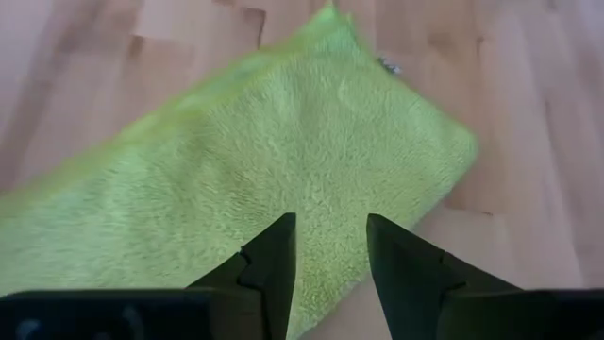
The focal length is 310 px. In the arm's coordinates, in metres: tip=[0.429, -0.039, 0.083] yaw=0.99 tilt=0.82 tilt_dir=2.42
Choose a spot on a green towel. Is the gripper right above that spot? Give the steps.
Green towel: pixel (303, 136)
Going straight down, the gripper lands at: (305, 261)
Error right in the picture: about -0.002 m
Error up in the picture: about 0.078 m
Picture right, in the arm's axes = (cos(yaw), sin(yaw)) = (cos(0.99), sin(0.99)) = (0.549, 0.836)
Picture up, in the arm's axes = (-sin(yaw), cos(yaw)) = (-0.836, 0.549)
Move = error right * picture right + error up * picture up = -0.002 * (0.549, 0.836) + 0.078 * (-0.836, 0.549) = (-0.066, 0.041) m
New position = tip + move = (0.429, -0.039) + (-0.066, 0.041) = (0.363, 0.002) m
Length of the move = sqrt((-0.066)^2 + 0.041^2) = 0.078 m
Lined up (within 0.02 m)? 0.078 >= 0.02, so no
